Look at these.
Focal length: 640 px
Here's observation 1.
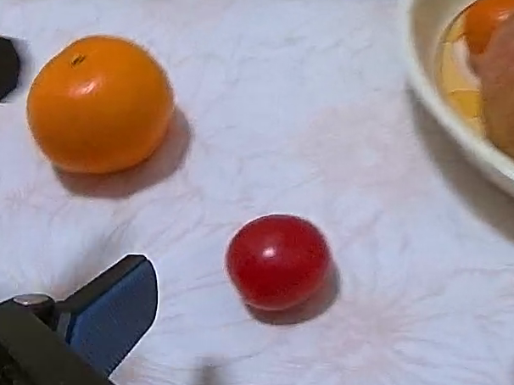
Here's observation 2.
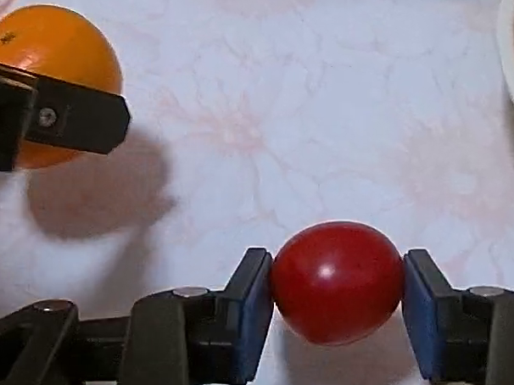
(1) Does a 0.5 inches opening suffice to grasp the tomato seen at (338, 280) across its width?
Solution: nope
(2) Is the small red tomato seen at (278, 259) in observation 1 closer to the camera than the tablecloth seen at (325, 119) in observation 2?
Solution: yep
